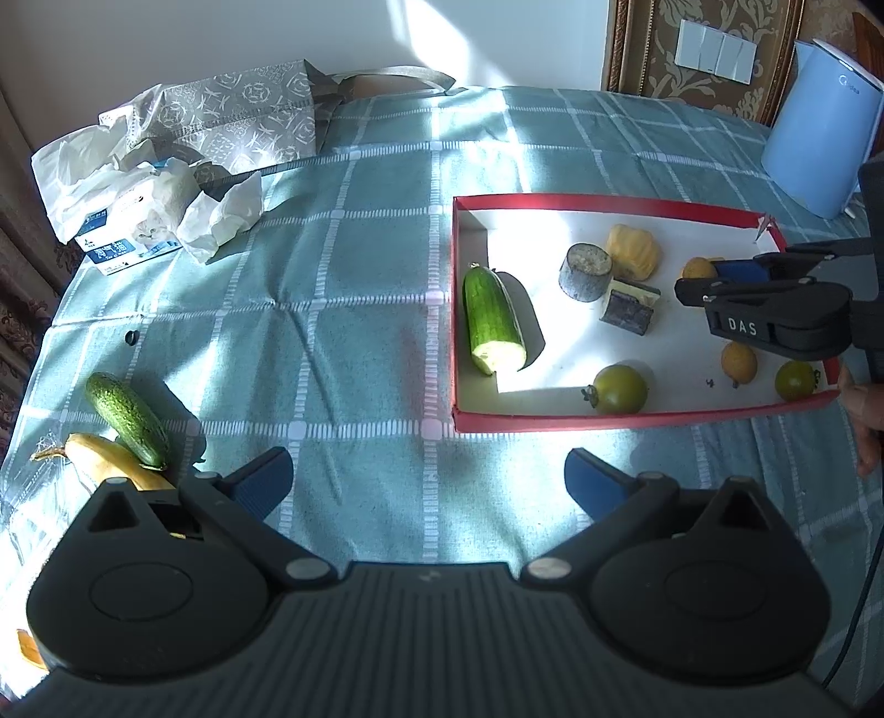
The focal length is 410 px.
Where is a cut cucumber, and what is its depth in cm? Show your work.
Pixel: (495, 335)
Edges: (467, 322), (515, 315)
Apparent size = sqrt((515 - 467)^2 + (322 - 315)^2) = 49 px
True size ≈ 3.0 cm
Depth = focal length * true size / apparent size = 410 * 3.0 / 49 = 25.1 cm
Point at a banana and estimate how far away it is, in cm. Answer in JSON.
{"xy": [99, 457], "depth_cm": 21.8}
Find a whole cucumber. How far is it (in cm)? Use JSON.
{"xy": [121, 407], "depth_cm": 24.1}
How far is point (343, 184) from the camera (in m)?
0.390
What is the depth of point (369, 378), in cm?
27.1
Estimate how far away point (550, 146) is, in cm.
40.7
